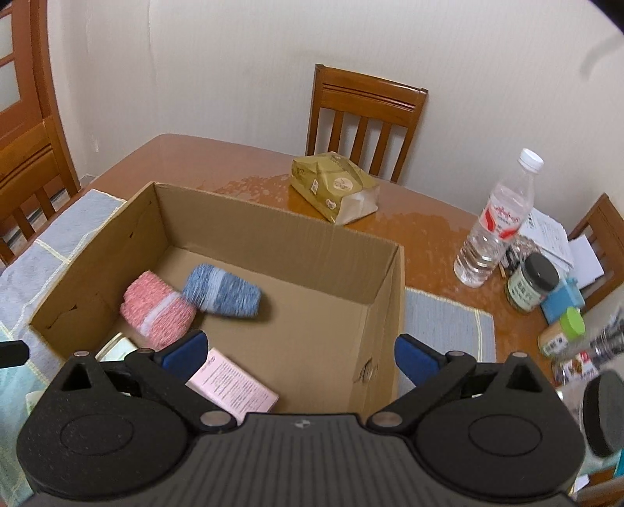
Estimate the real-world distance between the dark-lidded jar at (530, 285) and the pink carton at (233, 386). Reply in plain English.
My estimate is 42 cm.

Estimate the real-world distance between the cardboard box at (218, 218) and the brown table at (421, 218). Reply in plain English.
My estimate is 36 cm.

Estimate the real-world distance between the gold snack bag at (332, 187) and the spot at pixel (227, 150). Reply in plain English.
My estimate is 28 cm.

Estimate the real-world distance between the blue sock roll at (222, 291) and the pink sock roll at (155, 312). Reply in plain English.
My estimate is 7 cm.

